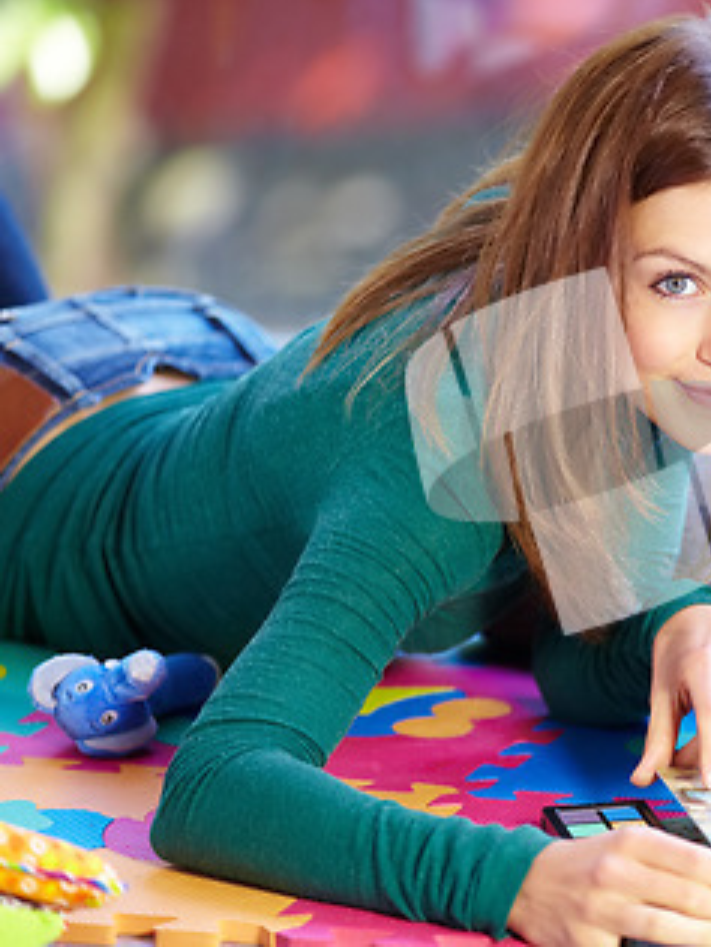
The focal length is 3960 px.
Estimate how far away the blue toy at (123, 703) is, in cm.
205.0
